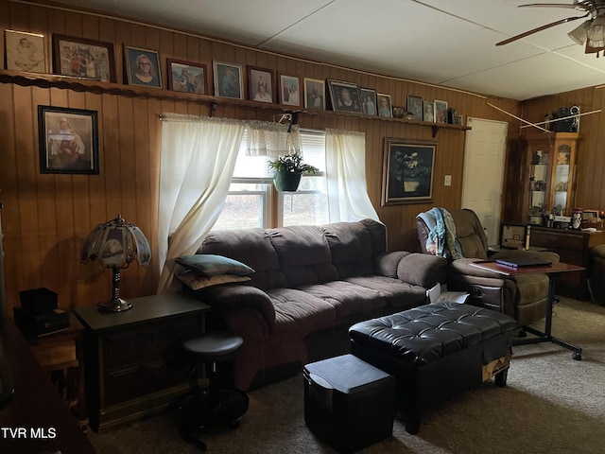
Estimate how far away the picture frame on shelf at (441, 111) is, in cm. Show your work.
Edge pixels: (440, 100), (440, 123)
Real size ≈ 27.0 cm
Apparent size = 123 - 100 = 23 px
Focal length ≈ 420 px
Depth = focal length * real size / apparent size = 420 * 27.0 / 23 = 493.0 cm
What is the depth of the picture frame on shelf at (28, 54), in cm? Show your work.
Edge pixels: (25, 32), (25, 71)
Real size ≈ 24.2 cm
Apparent size = 71 - 32 = 39 px
Depth = focal length * real size / apparent size = 420 * 24.2 / 39 = 260.6 cm
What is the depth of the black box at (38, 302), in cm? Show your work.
Edge pixels: (19, 300), (58, 300)
Real size ≈ 21.0 cm
Apparent size = 58 - 19 = 39 px
Depth = focal length * real size / apparent size = 420 * 21.0 / 39 = 226.2 cm
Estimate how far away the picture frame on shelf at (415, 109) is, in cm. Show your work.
Edge pixels: (415, 96), (414, 119)
Real size ≈ 26.2 cm
Apparent size = sqrt((415 - 414)^2 + (119 - 96)^2) = 23 px
Depth = focal length * real size / apparent size = 420 * 26.2 / 23 = 478.4 cm
